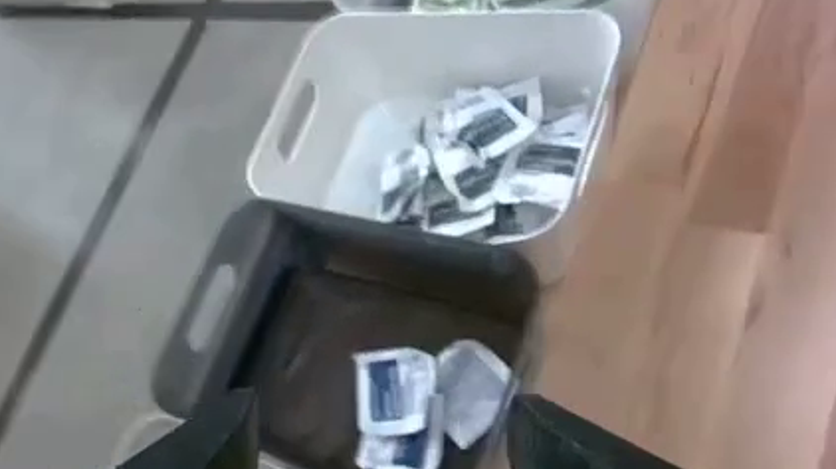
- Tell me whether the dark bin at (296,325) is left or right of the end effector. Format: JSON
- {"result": "left"}
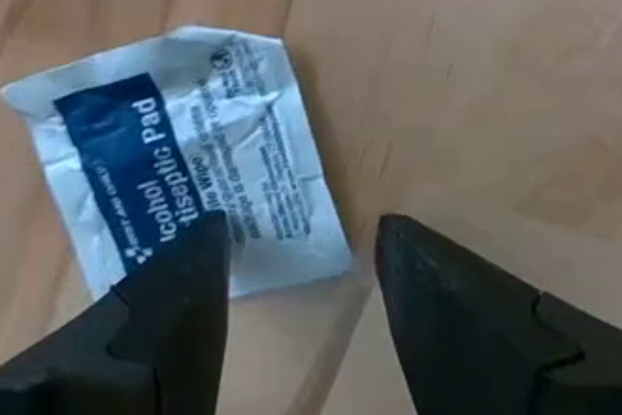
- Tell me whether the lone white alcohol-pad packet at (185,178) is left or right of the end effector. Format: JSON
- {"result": "left"}
